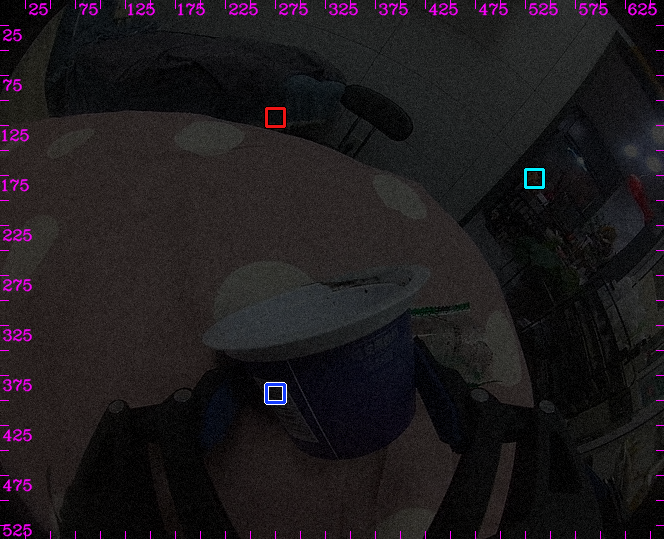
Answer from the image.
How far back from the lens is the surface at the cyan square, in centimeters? 278.9 cm
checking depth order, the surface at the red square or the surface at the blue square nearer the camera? the surface at the blue square
